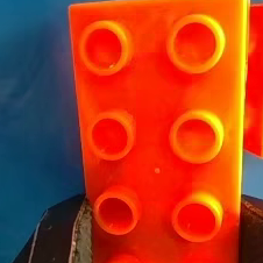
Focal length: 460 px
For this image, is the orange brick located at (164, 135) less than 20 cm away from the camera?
yes

